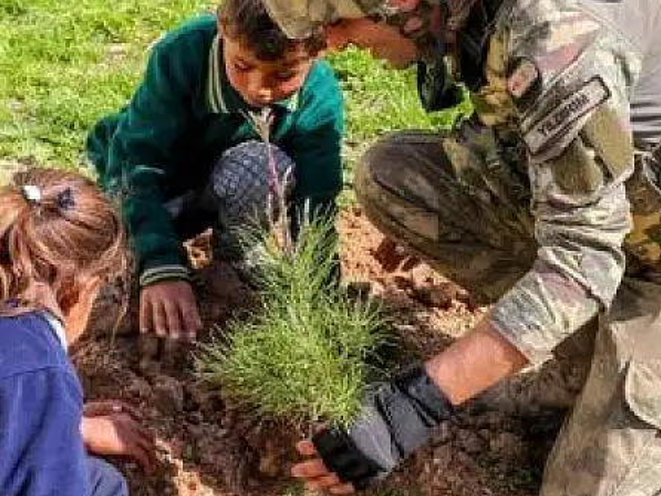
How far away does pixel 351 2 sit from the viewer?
3.34 m

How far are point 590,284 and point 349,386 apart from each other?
69cm

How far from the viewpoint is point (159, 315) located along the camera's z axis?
418 cm

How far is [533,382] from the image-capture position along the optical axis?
4217 mm

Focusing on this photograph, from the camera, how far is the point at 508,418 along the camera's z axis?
412cm

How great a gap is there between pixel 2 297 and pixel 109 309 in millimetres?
1485

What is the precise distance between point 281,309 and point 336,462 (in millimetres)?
624

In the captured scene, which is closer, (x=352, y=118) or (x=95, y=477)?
(x=95, y=477)

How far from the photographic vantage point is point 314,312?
3792mm

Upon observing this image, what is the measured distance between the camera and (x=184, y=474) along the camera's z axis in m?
3.86

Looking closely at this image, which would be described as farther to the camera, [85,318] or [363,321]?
[363,321]

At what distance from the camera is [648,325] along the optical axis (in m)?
3.93

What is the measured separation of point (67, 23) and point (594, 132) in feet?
11.5

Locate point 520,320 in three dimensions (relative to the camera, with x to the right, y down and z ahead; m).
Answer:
(0.38, 0.15, 3.27)

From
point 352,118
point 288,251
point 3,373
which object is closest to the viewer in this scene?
point 3,373

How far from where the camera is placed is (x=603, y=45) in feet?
11.1

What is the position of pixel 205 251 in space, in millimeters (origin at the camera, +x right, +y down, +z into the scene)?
(-372, 11, 4729)

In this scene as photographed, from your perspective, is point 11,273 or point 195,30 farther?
point 195,30

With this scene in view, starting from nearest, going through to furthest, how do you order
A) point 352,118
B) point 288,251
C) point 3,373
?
point 3,373 → point 288,251 → point 352,118

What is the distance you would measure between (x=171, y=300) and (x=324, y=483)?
0.99 meters

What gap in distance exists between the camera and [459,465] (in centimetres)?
396

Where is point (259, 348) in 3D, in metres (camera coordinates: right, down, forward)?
(-0.17, 0.24, 3.74)

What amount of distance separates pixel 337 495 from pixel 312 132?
1052 millimetres
